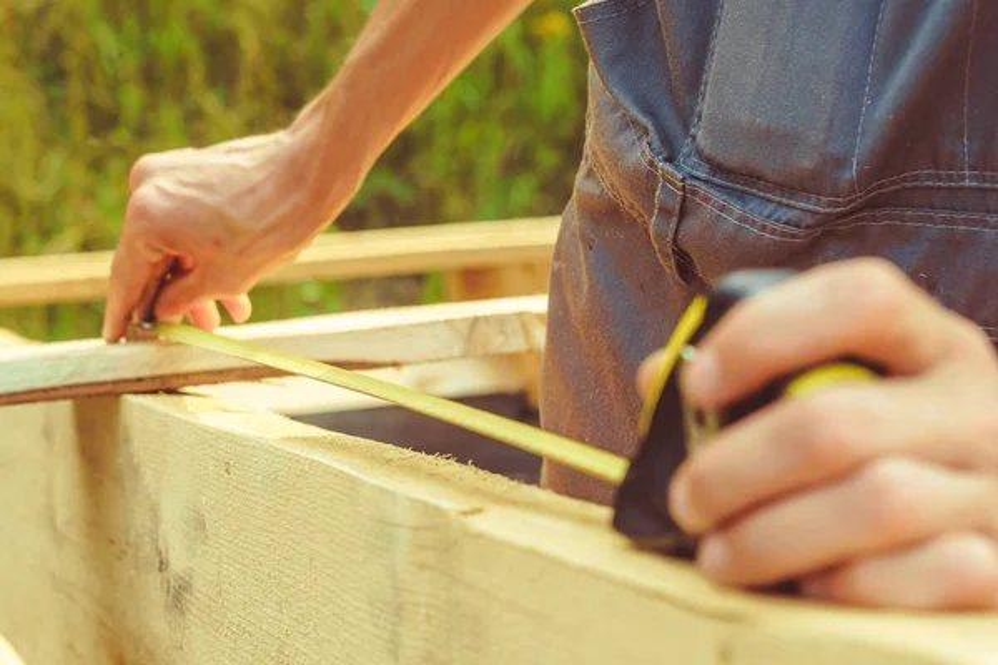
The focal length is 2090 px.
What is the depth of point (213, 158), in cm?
174.4
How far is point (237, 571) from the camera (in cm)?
129.6
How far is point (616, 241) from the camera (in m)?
1.64
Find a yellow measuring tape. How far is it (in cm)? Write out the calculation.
Pixel: (413, 403)
Opposite edges: (153, 326), (626, 469)
Size in the image = sqrt((626 - 153)^2 + (469 - 326)^2) = 494 px
Real size ≈ 28.0 cm
Depth = focal length * real size / size in the image = 2090 * 28.0 / 494 = 118.5 cm
